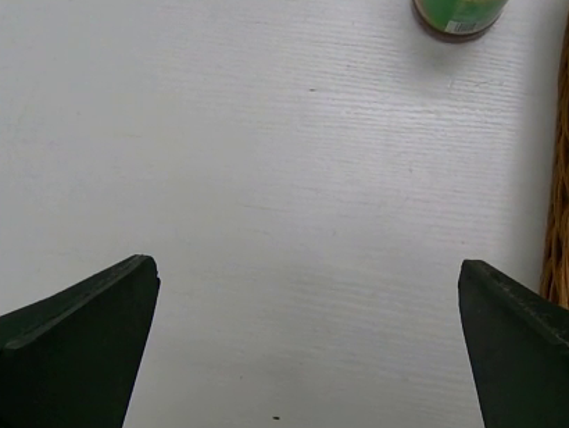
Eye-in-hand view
1. what is distance of the point at (178,257) to the camera
(Unit: meters) Digits only.
0.33
2. Compared with the point at (466,20), is the point at (145,235) farther from the camera? Write 1 for yes and 0 for no.
1
3. Along the viewing direction, how far away is the point at (18,305), in meters? Digits only.
0.35
4. What distance is the point at (443,13) from the camera at, in meters? Digits only.
0.28
5. Which lies at the greater depth: the point at (35,336) or the point at (375,218)?
point at (375,218)
6. how far between the point at (145,235) and the point at (466,20)
(Unit: meters) Digits only.
0.22
